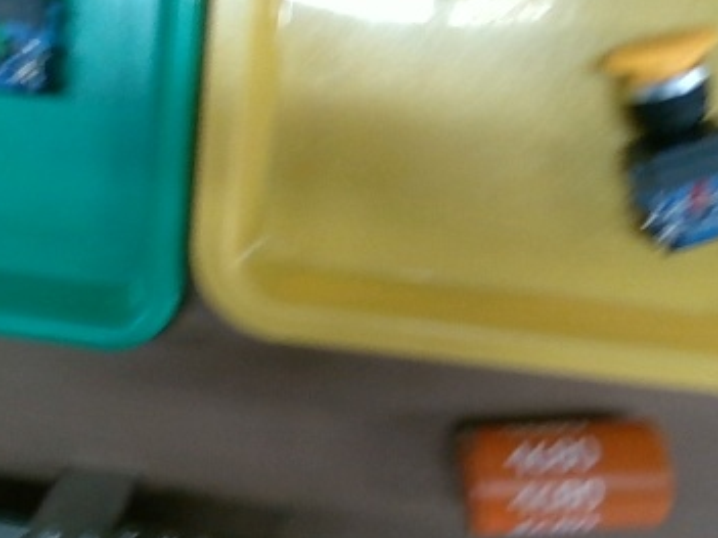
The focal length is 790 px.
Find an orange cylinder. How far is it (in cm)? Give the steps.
Position in the image: (553, 477)
Opposite edges: (466, 480), (674, 475)
Apparent size = sqrt((674 - 466)**2 + (480 - 475)**2) = 208 px
Actual size ~ 8.6 cm
Depth = focal length * actual size / apparent size = 790 * 8.6 / 208 = 32.7 cm
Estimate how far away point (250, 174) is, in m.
0.31
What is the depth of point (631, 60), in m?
0.29
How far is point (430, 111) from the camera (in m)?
0.32
